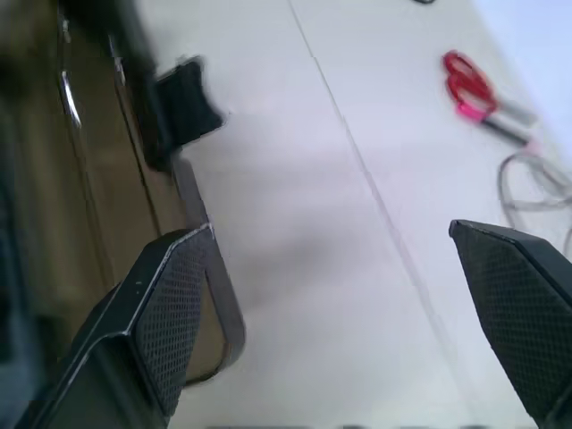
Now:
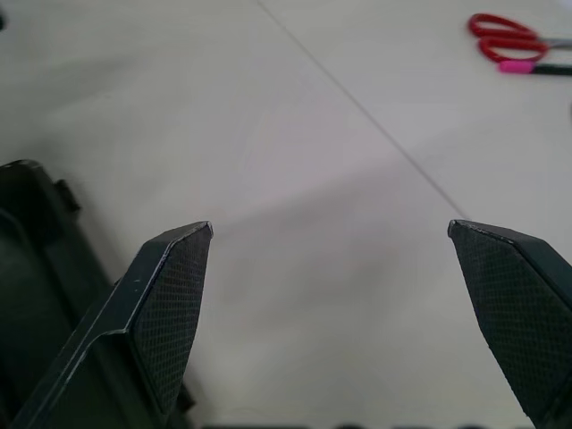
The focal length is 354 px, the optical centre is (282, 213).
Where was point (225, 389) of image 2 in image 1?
hidden
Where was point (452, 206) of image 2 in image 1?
[389, 220]
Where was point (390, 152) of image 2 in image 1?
[348, 148]
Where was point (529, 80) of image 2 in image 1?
[477, 128]
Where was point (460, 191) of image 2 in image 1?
[398, 208]
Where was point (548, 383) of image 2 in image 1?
on the gripper
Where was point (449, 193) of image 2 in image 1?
[389, 207]
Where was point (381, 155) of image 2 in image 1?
[339, 148]
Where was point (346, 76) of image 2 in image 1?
[328, 56]
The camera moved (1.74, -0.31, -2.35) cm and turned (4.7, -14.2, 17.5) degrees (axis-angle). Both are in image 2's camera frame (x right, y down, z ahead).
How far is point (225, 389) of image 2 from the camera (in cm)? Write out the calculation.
Match in image 1: hidden, so can't triangulate
Estimated depth ≈ 18.0 cm
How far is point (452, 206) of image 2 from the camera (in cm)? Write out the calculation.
Match in image 1: (389, 220)
Lens distortion: small
Without the rotation = (389, 220) rotated by (-4.7, 14.2, -17.5) degrees = (495, 201)
Parallax in x = 495 - 452 = 43 px
Pixels from centre = 495 - 282 = 213 px
Depth = (focal length · move right - pixels from centre · move ahead) / parallax = (354 · 1.74 - 213 · (-2.35)) / 43 = (615.96 - (-500.55)) / 43 = 1116.51 / 43 = 26.0 cm
